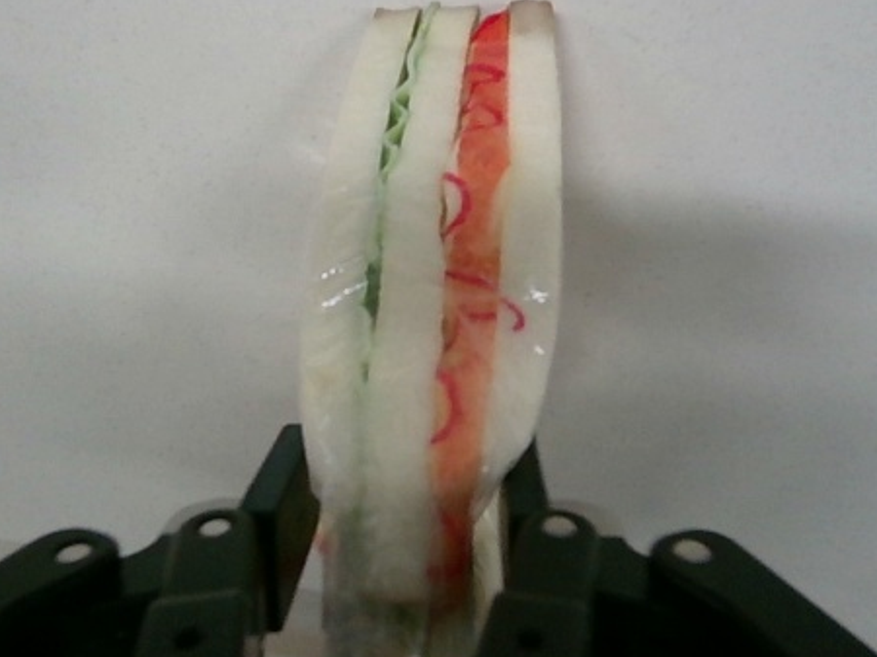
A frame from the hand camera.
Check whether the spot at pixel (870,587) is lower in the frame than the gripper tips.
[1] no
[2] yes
[2]
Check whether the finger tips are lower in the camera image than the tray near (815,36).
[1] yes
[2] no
[1]
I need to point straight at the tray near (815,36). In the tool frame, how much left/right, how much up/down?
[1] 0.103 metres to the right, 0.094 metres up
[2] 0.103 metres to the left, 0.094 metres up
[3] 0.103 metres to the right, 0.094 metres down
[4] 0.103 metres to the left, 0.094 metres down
[1]
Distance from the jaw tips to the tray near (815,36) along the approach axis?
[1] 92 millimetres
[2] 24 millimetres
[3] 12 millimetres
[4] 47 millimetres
[4]
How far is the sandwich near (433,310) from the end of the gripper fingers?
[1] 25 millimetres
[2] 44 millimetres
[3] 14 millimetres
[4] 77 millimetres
[2]
